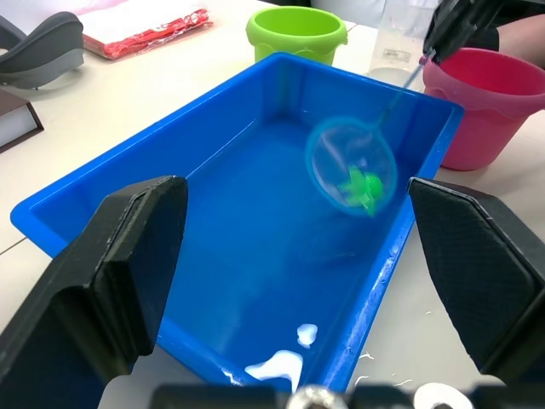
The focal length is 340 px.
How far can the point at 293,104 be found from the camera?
13.71 inches

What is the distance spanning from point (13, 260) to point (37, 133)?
18.5 centimetres

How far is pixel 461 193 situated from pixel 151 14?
0.614 metres

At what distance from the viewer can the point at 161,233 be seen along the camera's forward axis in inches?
2.84

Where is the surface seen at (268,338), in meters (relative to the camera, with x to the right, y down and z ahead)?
(-0.001, 0.080, 0.196)

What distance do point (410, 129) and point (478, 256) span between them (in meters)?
0.248

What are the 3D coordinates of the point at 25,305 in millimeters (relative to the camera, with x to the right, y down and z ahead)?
(-39, 16, 52)

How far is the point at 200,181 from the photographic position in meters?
0.290

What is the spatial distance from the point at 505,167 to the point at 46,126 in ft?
1.587

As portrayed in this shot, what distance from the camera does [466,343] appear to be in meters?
0.071

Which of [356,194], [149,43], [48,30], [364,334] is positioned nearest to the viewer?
[364,334]

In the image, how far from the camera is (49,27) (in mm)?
358

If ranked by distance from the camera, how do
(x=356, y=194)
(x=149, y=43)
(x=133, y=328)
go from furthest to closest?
(x=149, y=43), (x=356, y=194), (x=133, y=328)

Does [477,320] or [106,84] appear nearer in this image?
[477,320]

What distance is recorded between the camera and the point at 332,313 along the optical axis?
0.206 metres

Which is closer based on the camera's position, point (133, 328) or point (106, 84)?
point (133, 328)

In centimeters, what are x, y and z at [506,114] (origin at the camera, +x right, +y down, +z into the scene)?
(18.8, -7.0, 26.2)

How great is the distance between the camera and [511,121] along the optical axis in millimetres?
272

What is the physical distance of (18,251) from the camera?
228 millimetres

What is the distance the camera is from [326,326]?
0.200 m

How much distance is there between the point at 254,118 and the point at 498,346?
0.316m

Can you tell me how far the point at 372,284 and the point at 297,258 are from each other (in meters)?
0.083
